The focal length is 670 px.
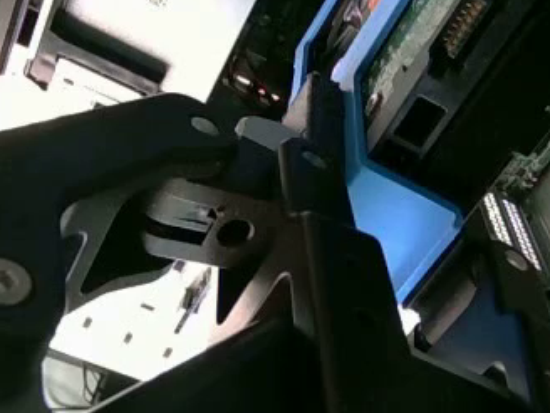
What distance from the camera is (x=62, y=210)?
3.27 inches

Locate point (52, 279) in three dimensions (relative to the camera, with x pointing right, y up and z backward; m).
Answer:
(-0.024, -0.008, -0.073)

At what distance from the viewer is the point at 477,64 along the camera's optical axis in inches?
4.64

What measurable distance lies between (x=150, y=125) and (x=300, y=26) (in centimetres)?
36.4

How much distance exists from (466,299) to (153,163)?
62 millimetres

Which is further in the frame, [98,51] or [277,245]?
[98,51]

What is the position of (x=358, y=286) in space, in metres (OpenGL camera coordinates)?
(0.011, -0.010, -0.086)

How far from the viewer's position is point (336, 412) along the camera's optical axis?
0.222ft

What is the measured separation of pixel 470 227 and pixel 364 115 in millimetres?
34

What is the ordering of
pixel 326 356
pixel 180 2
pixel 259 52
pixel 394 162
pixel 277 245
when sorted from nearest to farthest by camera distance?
pixel 326 356, pixel 277 245, pixel 394 162, pixel 180 2, pixel 259 52

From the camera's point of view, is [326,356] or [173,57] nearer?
[326,356]

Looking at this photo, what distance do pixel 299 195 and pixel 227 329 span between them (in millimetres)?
23

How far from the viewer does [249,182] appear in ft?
0.365

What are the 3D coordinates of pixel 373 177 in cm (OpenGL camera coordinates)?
(1.9, 0.6, -12.4)

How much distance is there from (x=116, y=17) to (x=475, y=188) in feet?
0.754

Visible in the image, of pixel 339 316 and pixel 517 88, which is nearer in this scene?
pixel 339 316

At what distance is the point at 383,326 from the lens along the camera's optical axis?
8.2cm

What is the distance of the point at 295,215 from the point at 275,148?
2.6cm

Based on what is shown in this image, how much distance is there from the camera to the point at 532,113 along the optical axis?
0.120 metres

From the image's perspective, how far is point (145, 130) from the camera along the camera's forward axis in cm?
10.2

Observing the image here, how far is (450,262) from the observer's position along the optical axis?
0.416 feet

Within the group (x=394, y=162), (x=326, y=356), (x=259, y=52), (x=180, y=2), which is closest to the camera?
(x=326, y=356)

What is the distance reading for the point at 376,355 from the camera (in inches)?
3.02
